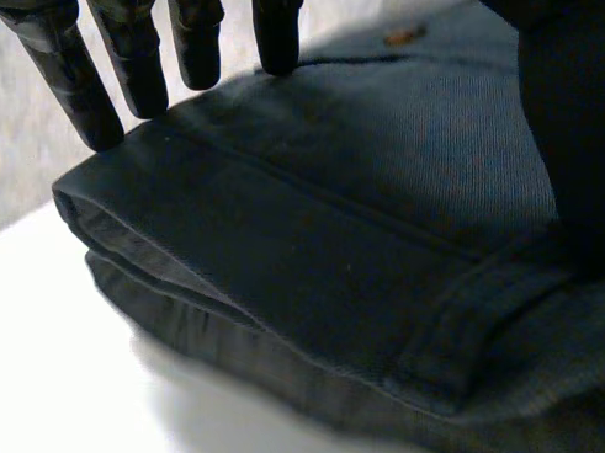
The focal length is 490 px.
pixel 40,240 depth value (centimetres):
42
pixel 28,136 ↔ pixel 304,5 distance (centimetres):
48
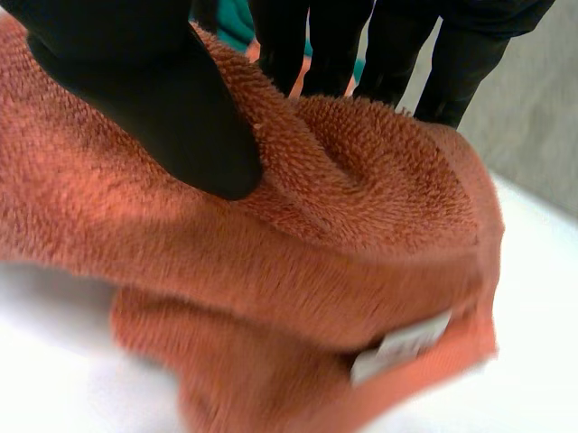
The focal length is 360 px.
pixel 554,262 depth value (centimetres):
42
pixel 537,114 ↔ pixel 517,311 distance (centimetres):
42
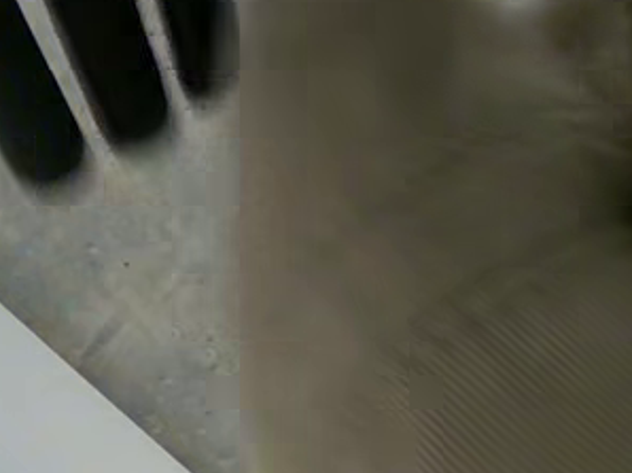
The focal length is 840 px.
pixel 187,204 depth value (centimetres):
47
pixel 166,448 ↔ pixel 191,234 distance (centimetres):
12
